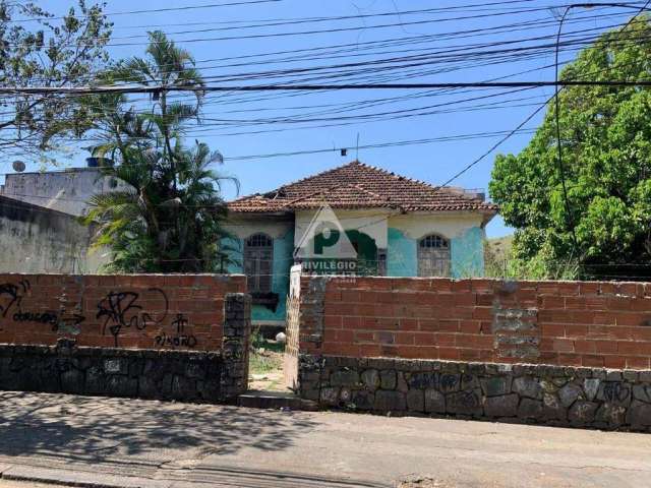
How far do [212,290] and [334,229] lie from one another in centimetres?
972

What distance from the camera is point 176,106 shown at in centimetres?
1544

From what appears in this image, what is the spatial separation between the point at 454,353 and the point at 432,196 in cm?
1149

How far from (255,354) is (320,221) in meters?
5.61

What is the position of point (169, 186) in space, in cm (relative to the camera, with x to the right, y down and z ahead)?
(-454, -167, 1578)

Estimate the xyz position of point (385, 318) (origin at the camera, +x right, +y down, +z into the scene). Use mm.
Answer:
(845, 1062, 7707)

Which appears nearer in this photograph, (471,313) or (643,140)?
(471,313)

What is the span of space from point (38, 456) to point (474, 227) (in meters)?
14.8

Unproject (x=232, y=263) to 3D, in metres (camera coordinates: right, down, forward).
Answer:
(-3.03, 0.65, 17.69)

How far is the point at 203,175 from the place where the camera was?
52.1 ft

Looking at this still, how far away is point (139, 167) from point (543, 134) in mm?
13115

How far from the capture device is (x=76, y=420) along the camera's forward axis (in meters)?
6.91

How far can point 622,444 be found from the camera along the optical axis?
639 cm

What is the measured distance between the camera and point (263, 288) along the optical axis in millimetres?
18594

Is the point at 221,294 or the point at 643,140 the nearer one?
the point at 221,294

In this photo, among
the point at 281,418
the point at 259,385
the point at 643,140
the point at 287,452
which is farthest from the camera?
the point at 643,140

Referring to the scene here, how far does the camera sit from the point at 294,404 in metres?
7.73

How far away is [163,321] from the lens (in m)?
8.38

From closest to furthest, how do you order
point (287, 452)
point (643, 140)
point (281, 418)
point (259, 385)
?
point (287, 452)
point (281, 418)
point (259, 385)
point (643, 140)

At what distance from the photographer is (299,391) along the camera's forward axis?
7781 millimetres

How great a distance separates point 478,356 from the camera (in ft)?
24.4

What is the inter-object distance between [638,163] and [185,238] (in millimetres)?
12932
